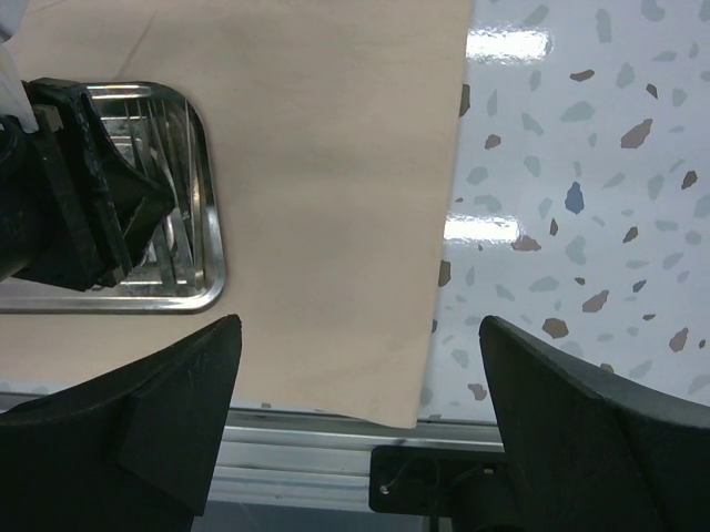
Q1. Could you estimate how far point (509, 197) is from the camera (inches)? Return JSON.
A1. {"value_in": 11.8}

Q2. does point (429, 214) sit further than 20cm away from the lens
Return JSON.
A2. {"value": true}

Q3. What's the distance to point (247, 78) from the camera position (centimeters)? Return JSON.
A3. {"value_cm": 27.7}

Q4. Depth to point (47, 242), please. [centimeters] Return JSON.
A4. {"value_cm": 19.8}

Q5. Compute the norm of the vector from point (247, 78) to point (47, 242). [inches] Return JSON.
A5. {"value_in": 6.0}

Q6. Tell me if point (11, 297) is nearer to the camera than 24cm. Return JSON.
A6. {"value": false}

